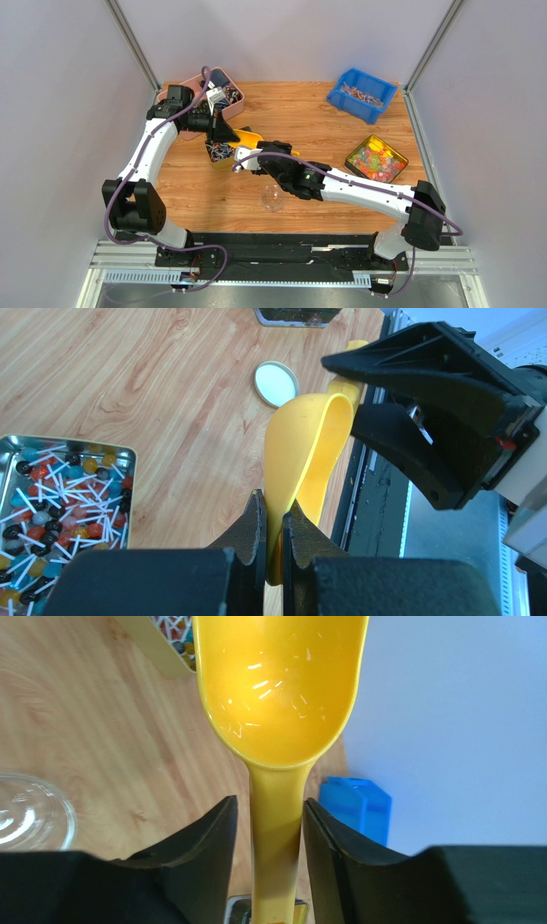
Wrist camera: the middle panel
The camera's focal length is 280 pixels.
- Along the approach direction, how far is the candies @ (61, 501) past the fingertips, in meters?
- 0.07 m.
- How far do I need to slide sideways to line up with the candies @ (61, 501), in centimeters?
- Left 22 cm.
